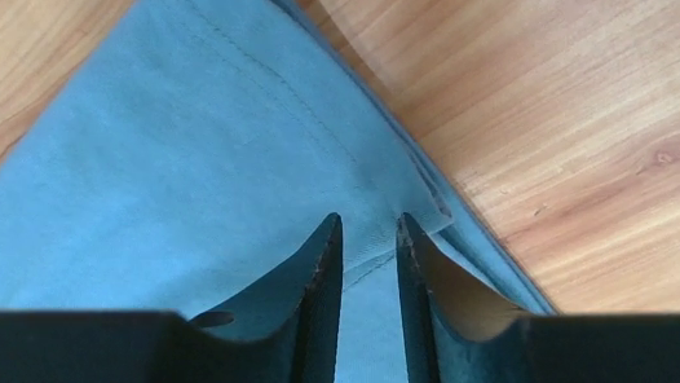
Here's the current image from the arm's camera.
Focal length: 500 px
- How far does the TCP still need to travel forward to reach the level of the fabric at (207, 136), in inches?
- 1.2 in or so.
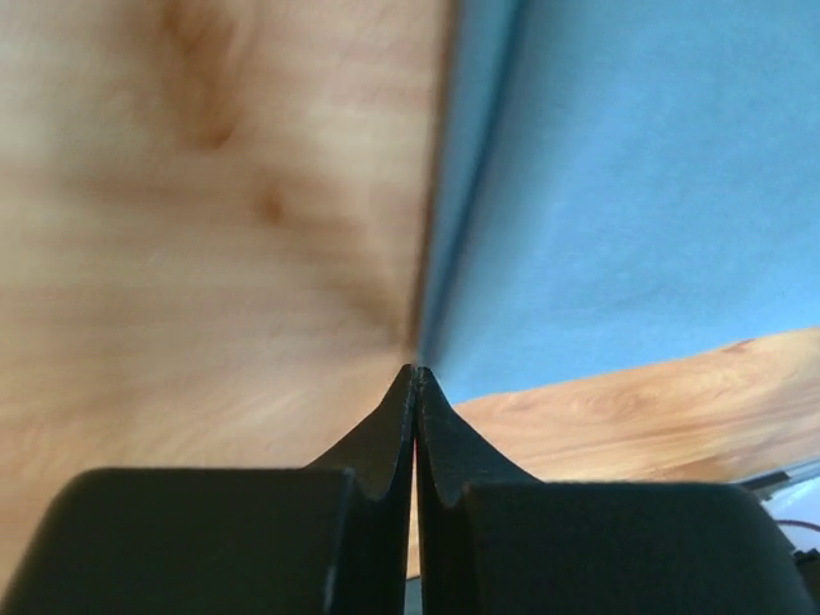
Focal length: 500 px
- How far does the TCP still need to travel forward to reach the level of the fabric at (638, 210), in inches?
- 1.5 in or so.
